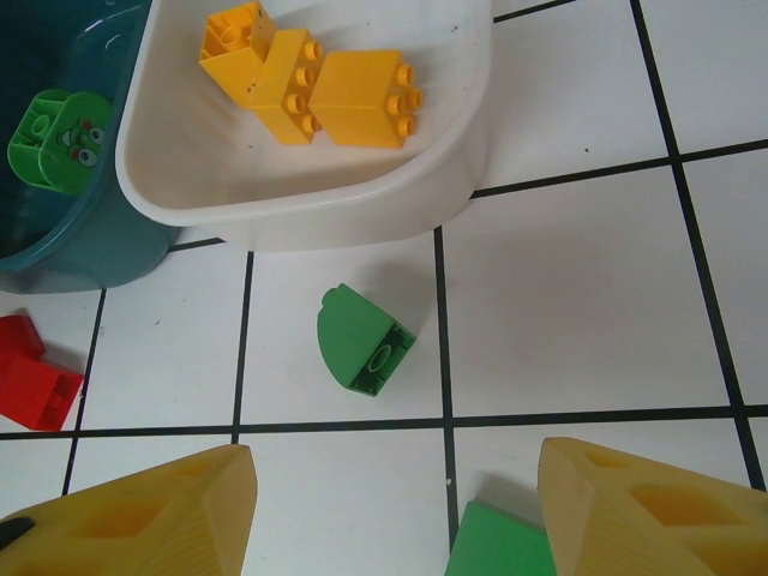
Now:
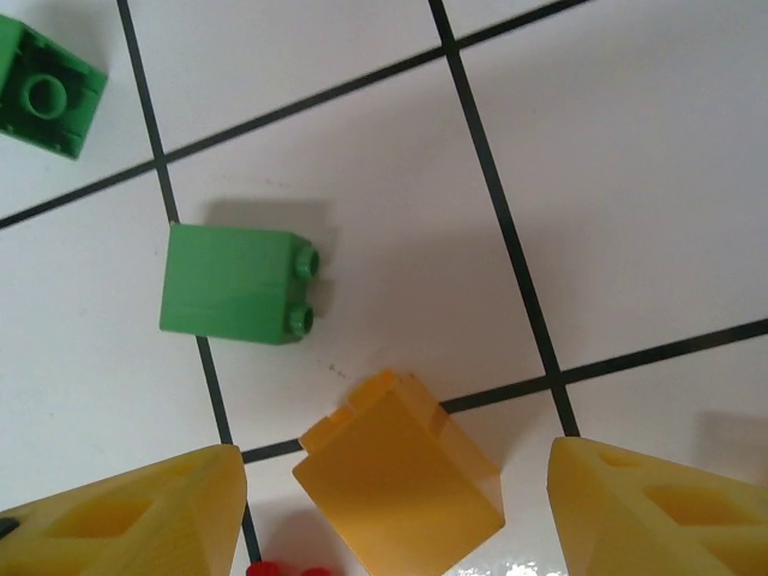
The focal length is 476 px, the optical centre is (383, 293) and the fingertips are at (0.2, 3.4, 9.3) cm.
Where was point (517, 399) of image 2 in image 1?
out of view
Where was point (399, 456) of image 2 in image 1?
out of view
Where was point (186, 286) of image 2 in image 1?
[472, 565]
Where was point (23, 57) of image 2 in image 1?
[384, 339]
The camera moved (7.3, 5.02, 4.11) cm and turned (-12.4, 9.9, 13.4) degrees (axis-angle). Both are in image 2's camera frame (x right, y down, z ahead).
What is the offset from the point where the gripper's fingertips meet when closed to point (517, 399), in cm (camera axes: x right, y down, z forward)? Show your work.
Same point in image 1: out of view, so can't triangulate
Depth: about 13.0 cm
Right of the camera = (x - centre x) * depth / focal length = (517 - 383) * 13.0 / 476 = 3.7 cm
Down from the camera = (y - centre y) * depth / focal length = (399 - 293) * 13.0 / 476 = 2.9 cm
From the fingertips = (right, down, depth) - fingertips = (3.7, 2.9, 13.0) - (0.2, 3.4, 9.3) = (3.5, -0.5, 3.7) cm
Is that point where the fingertips would close? no
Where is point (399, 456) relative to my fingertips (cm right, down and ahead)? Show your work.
Same point in image 1: out of view, so can't triangulate
Depth: about 10.5 cm
Right of the camera = (x - centre x) * depth / focal length = (399 - 383) * 10.5 / 476 = 0.4 cm
Down from the camera = (y - centre y) * depth / focal length = (456 - 293) * 10.5 / 476 = 3.6 cm
From the fingertips = (right, down, depth) - fingertips = (0.4, 3.6, 10.5) - (0.2, 3.4, 9.3) = (0.2, 0.2, 1.2) cm
Is that point where the fingertips would close? maybe
